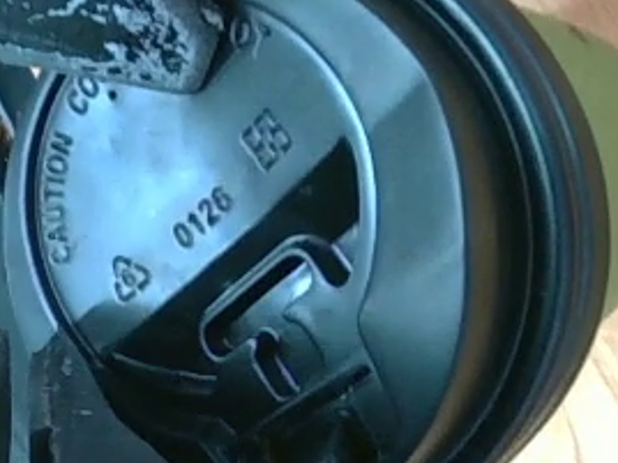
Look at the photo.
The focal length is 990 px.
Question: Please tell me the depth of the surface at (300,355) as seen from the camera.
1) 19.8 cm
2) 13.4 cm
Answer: 2) 13.4 cm

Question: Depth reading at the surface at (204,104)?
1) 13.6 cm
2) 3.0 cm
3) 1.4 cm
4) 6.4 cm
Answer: 1) 13.6 cm

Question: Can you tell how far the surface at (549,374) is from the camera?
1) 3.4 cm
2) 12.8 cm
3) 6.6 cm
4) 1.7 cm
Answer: 2) 12.8 cm

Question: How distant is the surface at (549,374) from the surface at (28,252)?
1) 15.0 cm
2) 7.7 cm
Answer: 2) 7.7 cm

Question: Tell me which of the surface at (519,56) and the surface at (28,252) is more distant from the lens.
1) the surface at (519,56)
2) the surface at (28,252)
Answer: 2) the surface at (28,252)

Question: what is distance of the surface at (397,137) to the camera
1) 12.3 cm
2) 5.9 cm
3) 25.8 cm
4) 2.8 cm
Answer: 1) 12.3 cm

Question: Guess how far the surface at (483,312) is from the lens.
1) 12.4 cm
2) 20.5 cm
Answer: 1) 12.4 cm

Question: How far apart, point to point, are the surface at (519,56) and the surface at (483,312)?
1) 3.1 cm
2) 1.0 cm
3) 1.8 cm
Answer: 1) 3.1 cm

